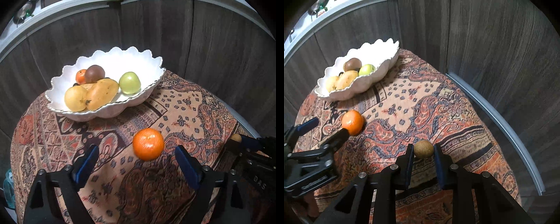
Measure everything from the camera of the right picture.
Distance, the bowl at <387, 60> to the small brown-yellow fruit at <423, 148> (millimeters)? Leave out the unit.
183
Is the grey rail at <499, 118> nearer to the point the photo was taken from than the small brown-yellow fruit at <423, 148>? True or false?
False.
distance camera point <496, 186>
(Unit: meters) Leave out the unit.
0.049
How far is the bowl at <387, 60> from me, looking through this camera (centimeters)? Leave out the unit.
18.4
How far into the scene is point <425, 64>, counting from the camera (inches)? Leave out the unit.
11.1
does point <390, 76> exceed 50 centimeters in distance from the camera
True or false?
False.
